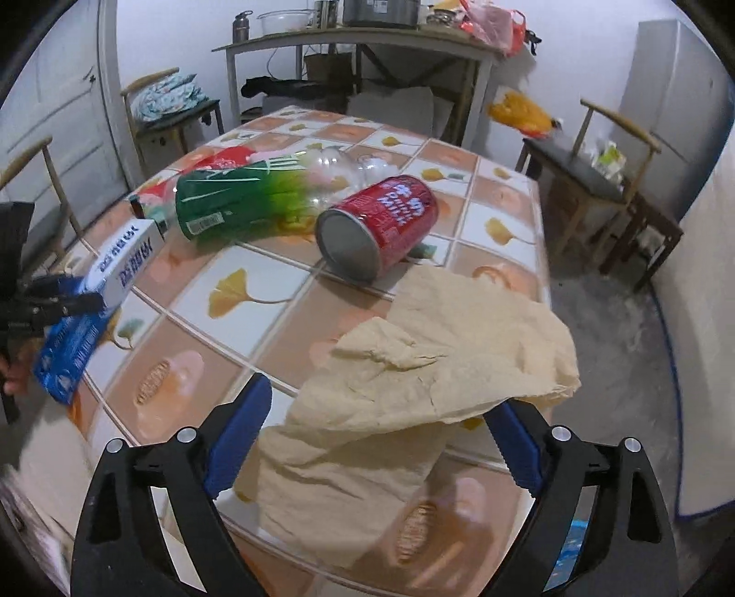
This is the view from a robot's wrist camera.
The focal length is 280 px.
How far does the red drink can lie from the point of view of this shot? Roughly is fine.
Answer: 199 millimeters
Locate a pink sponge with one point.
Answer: There isn't a pink sponge in this view.
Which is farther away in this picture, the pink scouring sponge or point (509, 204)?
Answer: I can't see the pink scouring sponge here.
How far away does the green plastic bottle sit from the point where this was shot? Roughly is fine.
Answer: 230 millimeters
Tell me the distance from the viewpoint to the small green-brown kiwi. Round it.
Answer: I can't tell, because I don't see any small green-brown kiwi.
